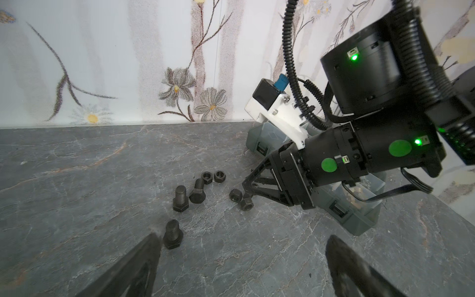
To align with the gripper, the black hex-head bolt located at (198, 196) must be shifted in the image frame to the right.
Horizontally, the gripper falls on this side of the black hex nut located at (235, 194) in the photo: right
